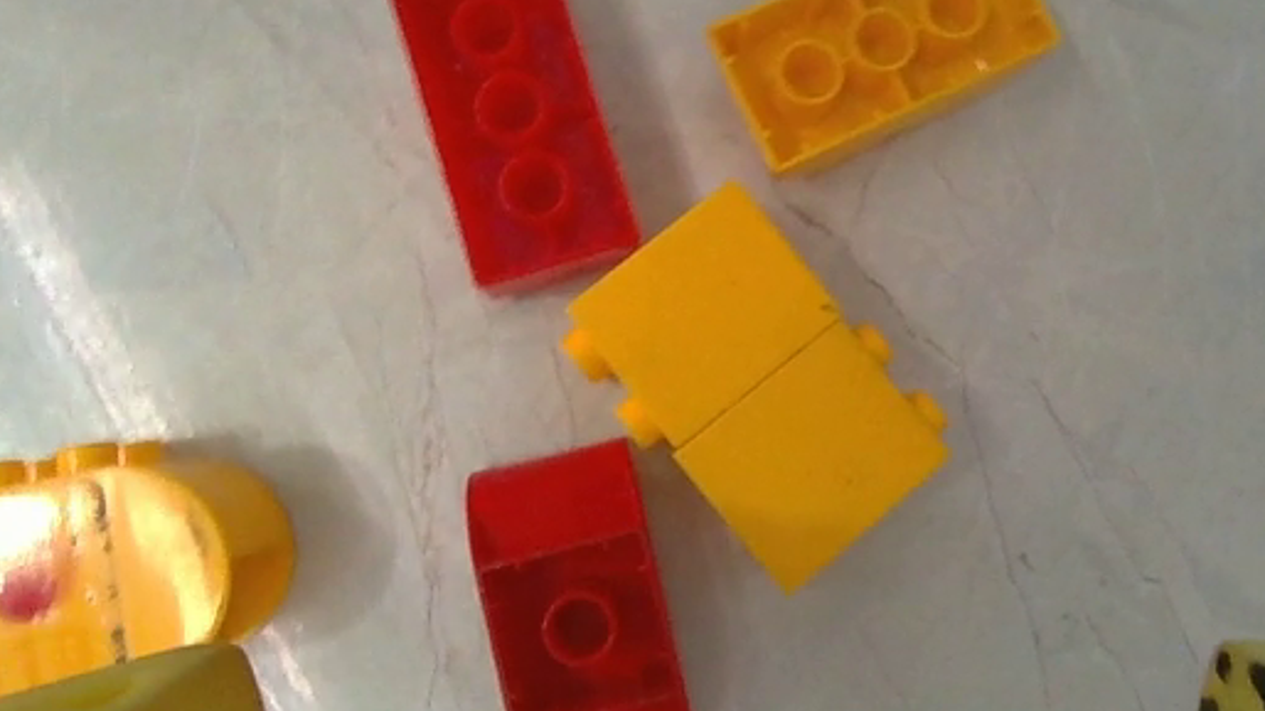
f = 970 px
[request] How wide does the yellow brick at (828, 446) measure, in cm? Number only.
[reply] 3.8
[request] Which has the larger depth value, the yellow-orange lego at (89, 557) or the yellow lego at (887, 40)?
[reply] yellow lego
